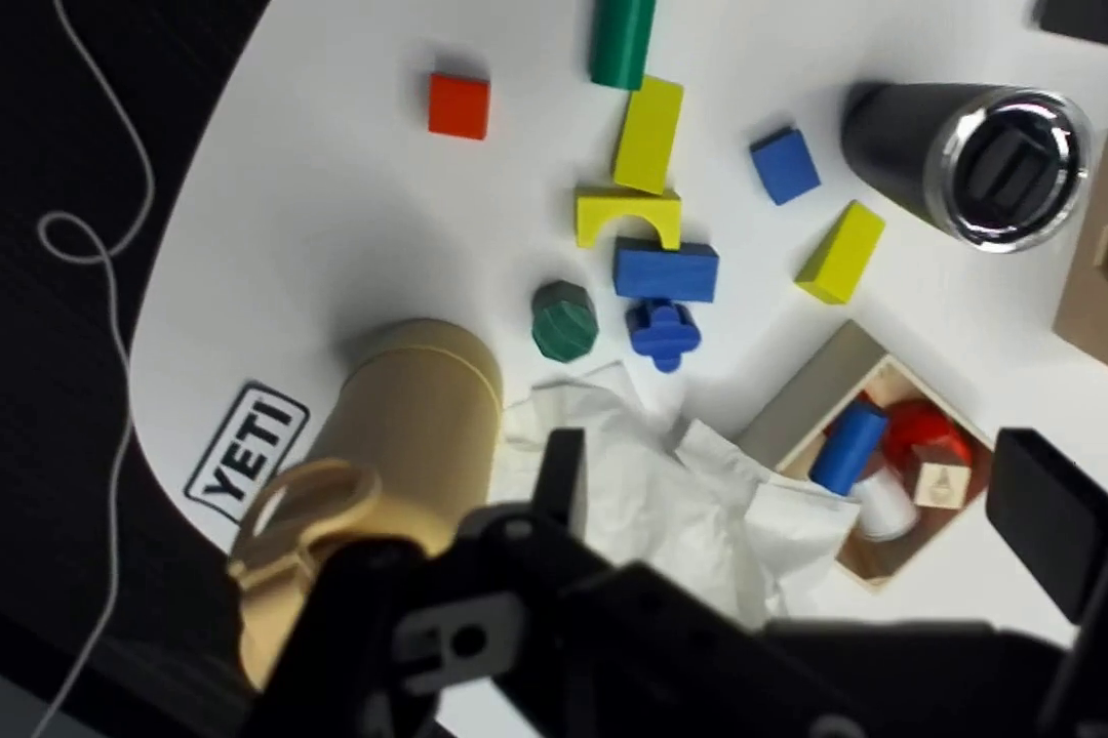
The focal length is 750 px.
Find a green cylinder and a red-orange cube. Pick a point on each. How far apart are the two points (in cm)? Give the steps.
Green cylinder: pixel (623, 42), depth ~ 40.7 cm
Red-orange cube: pixel (459, 106), depth ~ 40.8 cm
Gap across the image ~ 9.5 cm
Depth gap = 40.8 - 40.7 = 0.1 cm
Total distance = sqrt(gap across the image**2 + depth gap**2) = sqrt(9.5**2 + 0.1**2) = 9.5 cm
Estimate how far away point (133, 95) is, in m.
0.990
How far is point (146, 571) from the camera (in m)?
1.336
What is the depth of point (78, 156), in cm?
101.6
